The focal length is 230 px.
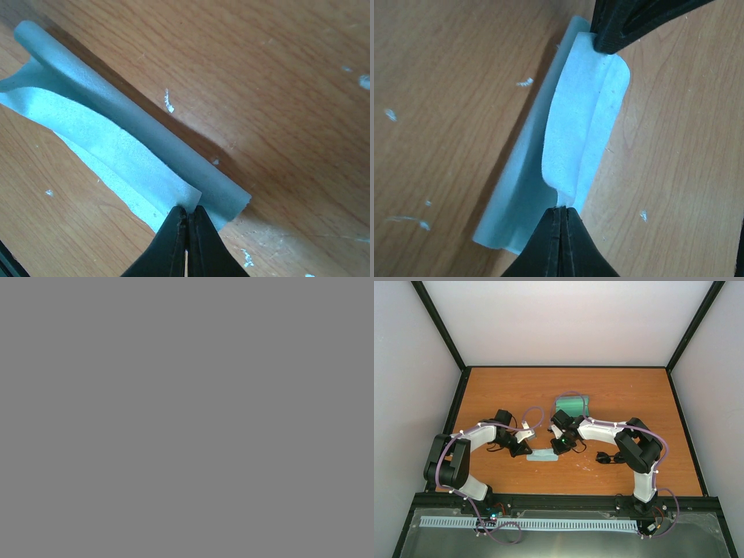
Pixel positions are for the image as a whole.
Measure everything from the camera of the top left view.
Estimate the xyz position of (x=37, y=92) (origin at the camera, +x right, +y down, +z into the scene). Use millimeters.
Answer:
(-68, -20, 103)

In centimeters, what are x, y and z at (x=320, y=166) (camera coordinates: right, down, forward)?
(5.0, 1.0, 8.3)

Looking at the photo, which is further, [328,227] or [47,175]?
[47,175]

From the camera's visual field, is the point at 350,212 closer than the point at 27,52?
Yes

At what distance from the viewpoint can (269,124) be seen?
0.284 ft

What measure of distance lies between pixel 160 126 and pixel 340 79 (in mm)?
71

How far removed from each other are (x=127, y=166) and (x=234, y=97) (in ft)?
0.185

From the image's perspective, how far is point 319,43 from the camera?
7.4 cm

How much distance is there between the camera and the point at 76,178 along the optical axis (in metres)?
0.139

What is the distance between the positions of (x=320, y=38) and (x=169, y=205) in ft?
0.281

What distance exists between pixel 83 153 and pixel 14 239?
0.429 feet

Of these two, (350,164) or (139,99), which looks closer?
(350,164)

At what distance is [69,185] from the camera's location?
0.472 feet

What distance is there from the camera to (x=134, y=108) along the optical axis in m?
0.105

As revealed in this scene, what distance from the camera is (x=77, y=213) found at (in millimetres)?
147

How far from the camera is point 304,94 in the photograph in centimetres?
7.9

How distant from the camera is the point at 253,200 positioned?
0.314ft

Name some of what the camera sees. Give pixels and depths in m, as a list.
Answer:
- cloth (115,144): 0.104 m
